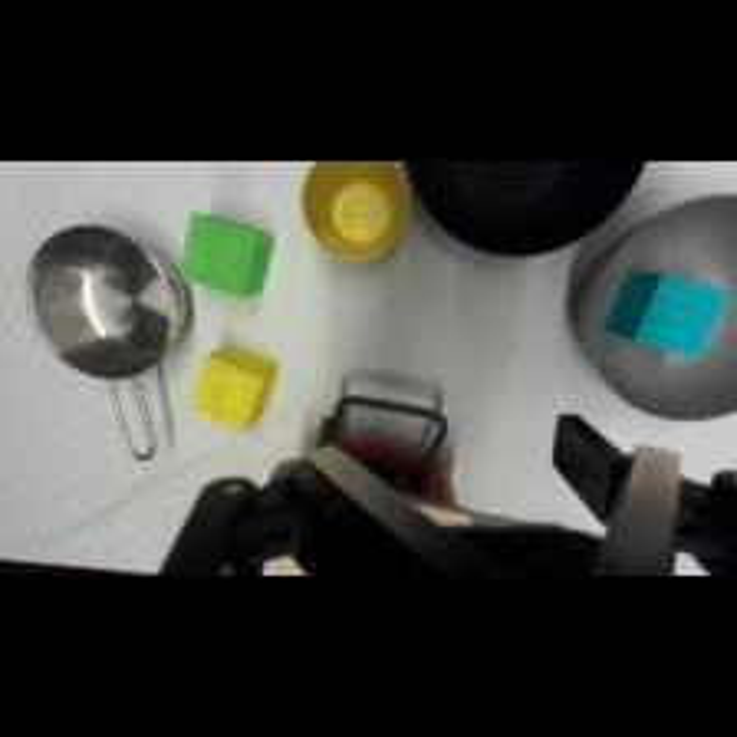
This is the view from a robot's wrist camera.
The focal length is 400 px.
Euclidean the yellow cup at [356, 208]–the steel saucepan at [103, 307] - 273mm
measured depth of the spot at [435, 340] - 397mm
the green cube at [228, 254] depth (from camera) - 336mm
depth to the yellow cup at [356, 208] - 365mm
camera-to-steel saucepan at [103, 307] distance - 401mm
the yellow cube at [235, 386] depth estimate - 364mm
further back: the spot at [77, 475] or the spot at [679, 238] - The spot at [77, 475]
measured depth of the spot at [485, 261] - 376mm
